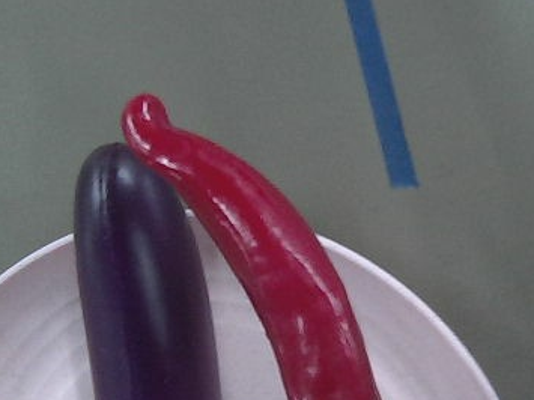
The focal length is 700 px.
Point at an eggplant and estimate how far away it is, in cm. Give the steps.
Location: (146, 310)
Edge pixels: (95, 396), (217, 383)
Apparent span = sqrt((217 - 95)**2 + (396 - 383)**2) = 123 px
Physical span ~ 3.8 cm
Distance = focal length * physical span / apparent span = 700 * 3.8 / 123 = 21.6 cm
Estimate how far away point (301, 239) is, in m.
0.157
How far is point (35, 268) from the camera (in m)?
0.242
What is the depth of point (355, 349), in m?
0.150
